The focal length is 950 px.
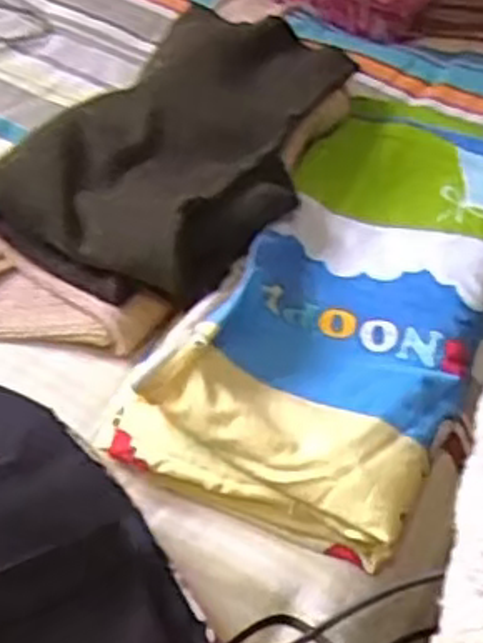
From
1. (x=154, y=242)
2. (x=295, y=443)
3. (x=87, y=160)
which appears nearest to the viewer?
(x=295, y=443)

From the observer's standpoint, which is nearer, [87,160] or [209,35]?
[87,160]

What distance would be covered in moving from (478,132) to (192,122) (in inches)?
9.29

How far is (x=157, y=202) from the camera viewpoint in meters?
0.645

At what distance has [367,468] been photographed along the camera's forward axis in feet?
1.790

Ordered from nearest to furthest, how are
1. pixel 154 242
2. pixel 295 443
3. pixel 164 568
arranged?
pixel 164 568 < pixel 295 443 < pixel 154 242

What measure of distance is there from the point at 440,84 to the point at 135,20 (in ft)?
0.936

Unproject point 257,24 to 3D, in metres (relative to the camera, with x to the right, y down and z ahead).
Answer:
(0.013, -0.246, 0.771)

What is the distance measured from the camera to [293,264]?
66.5 centimetres

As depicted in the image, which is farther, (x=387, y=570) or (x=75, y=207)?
(x=75, y=207)

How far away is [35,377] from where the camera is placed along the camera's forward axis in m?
0.623

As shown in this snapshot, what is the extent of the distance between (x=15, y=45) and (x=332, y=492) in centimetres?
51.6

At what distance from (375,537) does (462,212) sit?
10.56 inches

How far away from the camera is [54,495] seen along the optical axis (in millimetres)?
511

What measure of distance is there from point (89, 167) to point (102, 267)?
0.091 metres

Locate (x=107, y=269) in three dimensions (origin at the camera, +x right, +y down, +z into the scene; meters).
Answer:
(-0.086, -0.034, 0.621)

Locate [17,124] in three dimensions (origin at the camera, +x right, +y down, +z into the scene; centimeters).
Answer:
(-18.6, -16.4, 78.8)

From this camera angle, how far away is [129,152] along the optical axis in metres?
0.685

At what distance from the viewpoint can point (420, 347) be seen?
0.627m

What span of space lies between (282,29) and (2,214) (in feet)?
0.940

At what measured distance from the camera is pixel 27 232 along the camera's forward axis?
25.42 inches

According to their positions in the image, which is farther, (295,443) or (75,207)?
(75,207)

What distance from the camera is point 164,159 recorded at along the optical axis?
0.688m
